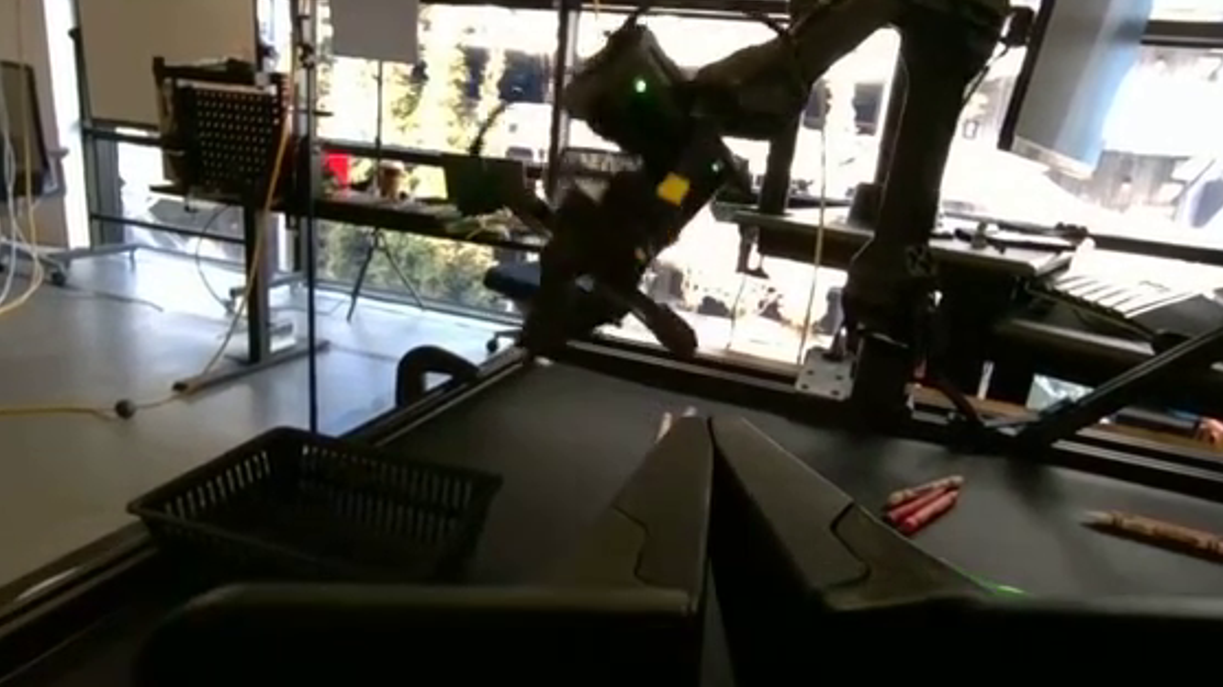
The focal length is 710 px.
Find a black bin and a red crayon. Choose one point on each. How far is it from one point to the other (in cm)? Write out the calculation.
Black bin: pixel (306, 508), depth ~ 43.3 cm
Red crayon: pixel (945, 503), depth ~ 54.5 cm
Difference across the image ~ 44.4 cm
Depth difference = 54.5 - 43.3 = 11.2 cm
Total distance = sqrt(difference across the image**2 + depth difference**2) = sqrt(44.4**2 + 11.2**2) = 45.8 cm
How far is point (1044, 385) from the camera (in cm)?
98.5
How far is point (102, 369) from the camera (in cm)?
275.8
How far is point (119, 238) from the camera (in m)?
3.72
